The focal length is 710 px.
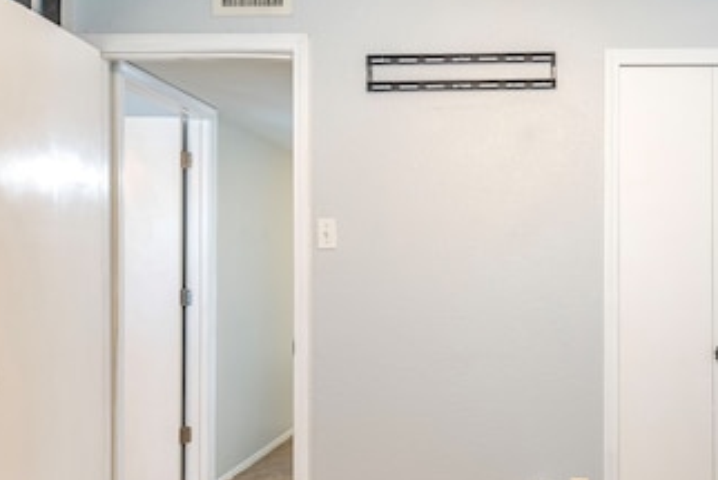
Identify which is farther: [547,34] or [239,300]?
[239,300]

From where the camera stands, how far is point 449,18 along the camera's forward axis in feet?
8.95

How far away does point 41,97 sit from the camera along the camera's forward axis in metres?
2.56

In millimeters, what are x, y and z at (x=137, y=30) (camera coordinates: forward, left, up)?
(2947, 800, 770)

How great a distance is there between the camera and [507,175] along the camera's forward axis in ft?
8.71

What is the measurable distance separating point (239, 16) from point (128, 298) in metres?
2.00

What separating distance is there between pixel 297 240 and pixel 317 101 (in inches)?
20.5

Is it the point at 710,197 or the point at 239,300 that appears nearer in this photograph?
the point at 710,197

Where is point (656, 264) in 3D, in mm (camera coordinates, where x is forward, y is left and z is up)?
(2536, -1113, -87)

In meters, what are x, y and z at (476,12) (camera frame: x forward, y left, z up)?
(2.71, -0.45, 0.84)

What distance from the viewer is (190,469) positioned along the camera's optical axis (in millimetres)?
4147

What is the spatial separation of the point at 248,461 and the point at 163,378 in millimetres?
906

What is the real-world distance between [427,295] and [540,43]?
1.03 metres

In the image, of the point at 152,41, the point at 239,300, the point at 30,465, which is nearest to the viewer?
the point at 30,465

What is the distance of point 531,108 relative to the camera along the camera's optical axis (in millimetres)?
2650

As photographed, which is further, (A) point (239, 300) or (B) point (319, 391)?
(A) point (239, 300)

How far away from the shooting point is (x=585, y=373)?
2.55m

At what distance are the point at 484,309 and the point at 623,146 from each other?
2.63 ft

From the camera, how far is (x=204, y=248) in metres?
4.25

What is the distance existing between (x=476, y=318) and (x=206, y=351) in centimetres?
205

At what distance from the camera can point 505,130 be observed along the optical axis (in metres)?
2.67

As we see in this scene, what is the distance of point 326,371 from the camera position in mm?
2721

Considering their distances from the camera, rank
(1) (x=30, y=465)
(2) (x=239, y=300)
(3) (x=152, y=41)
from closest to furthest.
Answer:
1. (1) (x=30, y=465)
2. (3) (x=152, y=41)
3. (2) (x=239, y=300)
